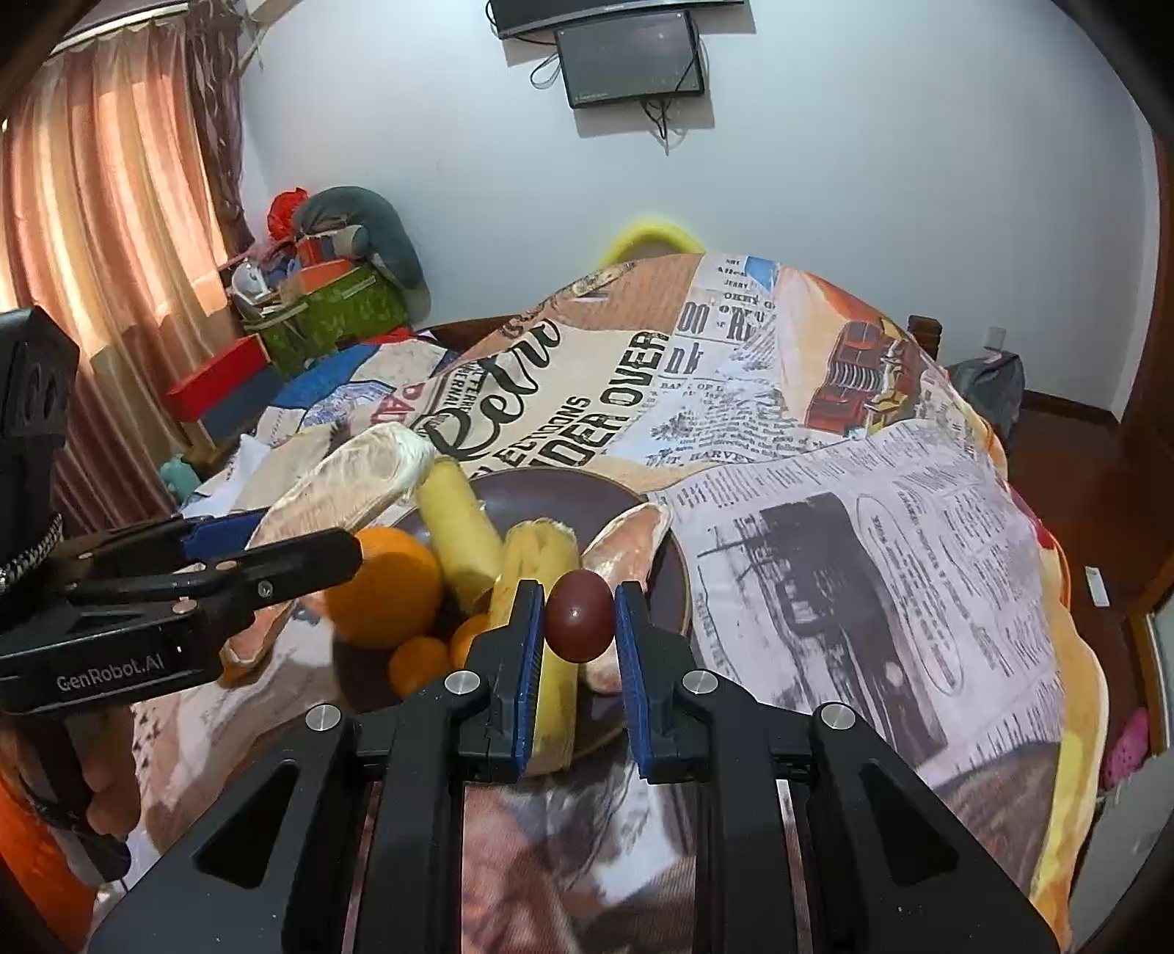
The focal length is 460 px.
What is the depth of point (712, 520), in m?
0.25
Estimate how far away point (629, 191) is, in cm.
117.4
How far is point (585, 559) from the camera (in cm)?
22.1
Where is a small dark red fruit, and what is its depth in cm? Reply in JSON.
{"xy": [580, 607], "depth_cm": 11.4}
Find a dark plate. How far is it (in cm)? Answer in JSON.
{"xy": [585, 501], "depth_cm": 26.7}
